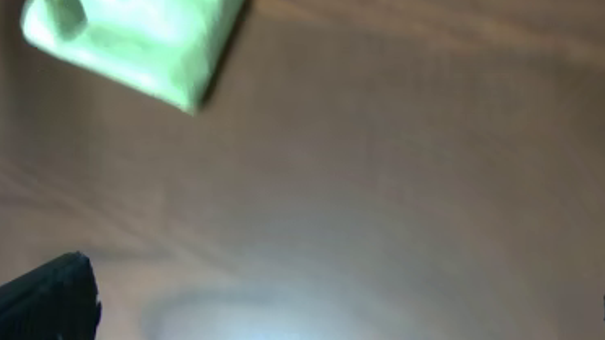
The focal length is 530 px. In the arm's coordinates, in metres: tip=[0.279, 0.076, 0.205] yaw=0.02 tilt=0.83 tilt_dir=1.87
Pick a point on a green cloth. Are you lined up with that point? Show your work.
Green cloth: pixel (134, 15)
Spot straight below the gripper: (461, 299)
Gap right in the image ≈ -0.215 m
Gap up in the image ≈ 0.192 m
Image right, in the arm's axes = (cos(yaw), sin(yaw)) = (cos(0.02), sin(0.02)) = (1.000, 0.020)
Image up, in the arm's axes = (-sin(yaw), cos(yaw)) = (-0.020, 1.000)
Move = gap right * image right + gap up * image up = -0.215 * (1.000, 0.020) + 0.192 * (-0.020, 1.000) = (-0.219, 0.188) m
New position = tip + move = (0.279, 0.076) + (-0.219, 0.188) = (0.060, 0.264) m
Distance to move = sqrt((-0.219)^2 + 0.188^2) = 0.289 m
Lined up (within 0.02 m)? 0.289 >= 0.02, so no
